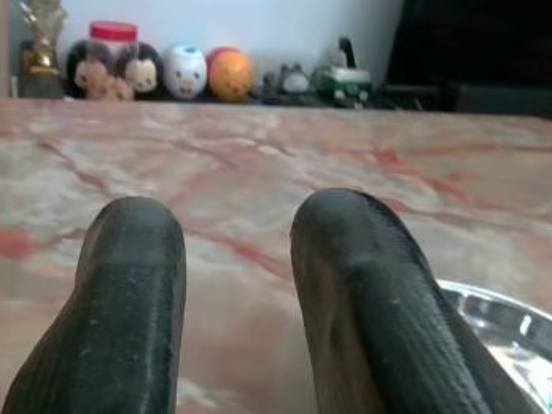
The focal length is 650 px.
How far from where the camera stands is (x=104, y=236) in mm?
92

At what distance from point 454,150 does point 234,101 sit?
2.545 feet

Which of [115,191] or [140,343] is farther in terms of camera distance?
[115,191]

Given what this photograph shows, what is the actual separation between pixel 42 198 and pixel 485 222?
1.253 ft

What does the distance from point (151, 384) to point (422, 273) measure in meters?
0.038

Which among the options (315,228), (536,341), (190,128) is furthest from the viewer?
(190,128)

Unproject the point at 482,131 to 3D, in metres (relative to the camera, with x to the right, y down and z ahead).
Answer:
(0.274, -0.102, 0.906)

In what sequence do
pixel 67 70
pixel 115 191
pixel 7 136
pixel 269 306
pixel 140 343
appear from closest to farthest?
1. pixel 140 343
2. pixel 269 306
3. pixel 115 191
4. pixel 7 136
5. pixel 67 70

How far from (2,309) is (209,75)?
1.168 meters

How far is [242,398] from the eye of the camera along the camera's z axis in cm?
32.6

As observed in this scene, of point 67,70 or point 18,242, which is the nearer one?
point 18,242

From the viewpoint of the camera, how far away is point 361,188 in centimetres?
62.7

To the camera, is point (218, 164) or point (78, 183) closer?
point (78, 183)

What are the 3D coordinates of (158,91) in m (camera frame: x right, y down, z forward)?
(-0.267, -0.260, 1.432)

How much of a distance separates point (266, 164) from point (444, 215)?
6.90 inches

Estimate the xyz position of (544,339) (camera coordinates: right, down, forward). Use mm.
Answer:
(136, 68, 349)

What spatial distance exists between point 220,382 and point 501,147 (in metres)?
0.614

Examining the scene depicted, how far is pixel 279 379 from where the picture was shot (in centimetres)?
34.6

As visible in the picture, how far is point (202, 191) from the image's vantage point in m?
0.563

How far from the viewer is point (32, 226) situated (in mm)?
458

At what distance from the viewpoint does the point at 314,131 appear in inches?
30.94

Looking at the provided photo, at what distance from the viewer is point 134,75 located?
1356 mm

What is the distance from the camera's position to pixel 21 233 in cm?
44.5
